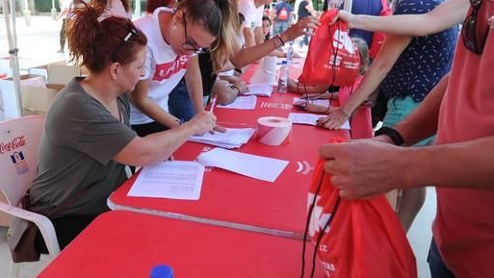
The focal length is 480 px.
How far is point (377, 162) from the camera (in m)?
0.831
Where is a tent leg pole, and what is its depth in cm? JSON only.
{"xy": [5, 8], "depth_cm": 292.9}
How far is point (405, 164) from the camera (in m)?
0.825
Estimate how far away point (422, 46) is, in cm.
175.8
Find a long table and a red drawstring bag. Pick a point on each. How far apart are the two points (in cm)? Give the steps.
Long table: pixel (247, 190), depth ≈ 134.3 cm
Red drawstring bag: pixel (331, 55), depth ≈ 195.2 cm
Offset across the image ≈ 61.4 cm
Depth offset = 195.2 - 134.3 = 60.9 cm
Distance = √(offset across the image² + depth offset²) = √(61.4² + 60.9²) = 86.5 cm
